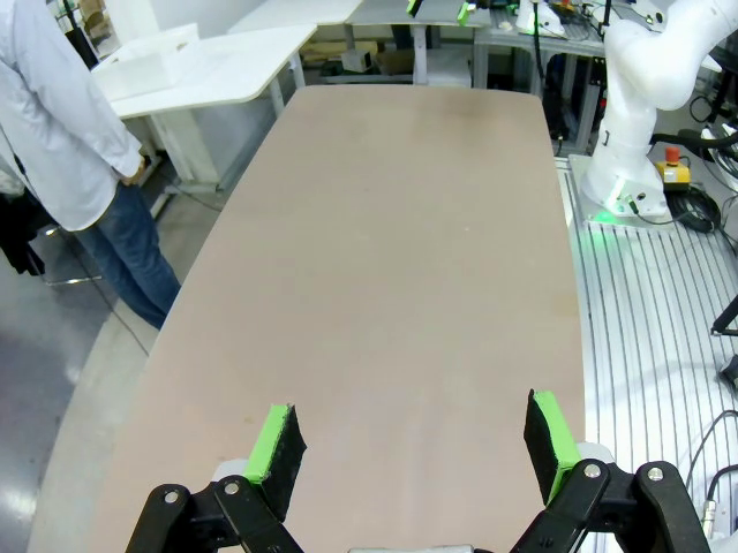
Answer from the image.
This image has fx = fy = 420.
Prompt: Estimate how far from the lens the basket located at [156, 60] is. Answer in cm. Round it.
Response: 113

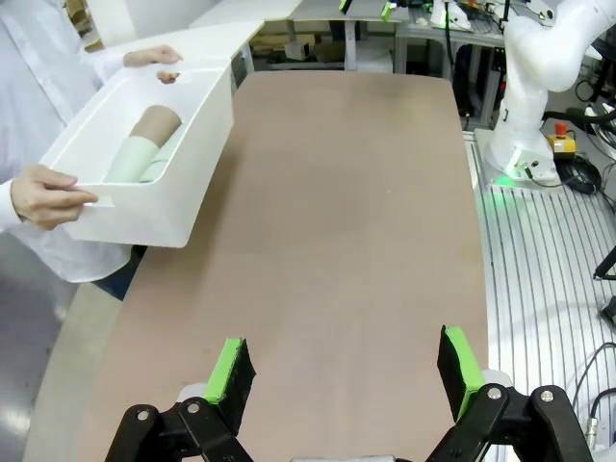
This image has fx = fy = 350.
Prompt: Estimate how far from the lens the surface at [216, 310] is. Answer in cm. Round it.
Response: 53

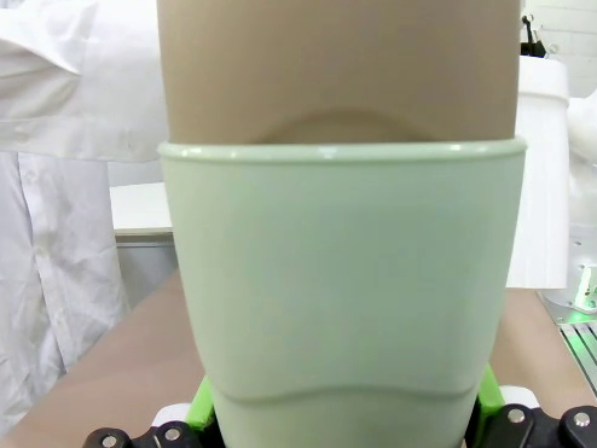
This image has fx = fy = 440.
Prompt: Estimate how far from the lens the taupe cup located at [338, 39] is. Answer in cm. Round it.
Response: 6

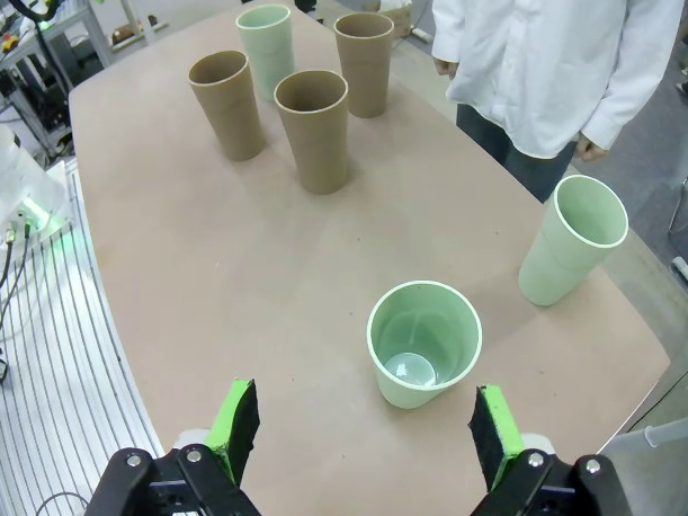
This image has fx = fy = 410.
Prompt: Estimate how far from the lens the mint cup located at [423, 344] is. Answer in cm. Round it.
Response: 42

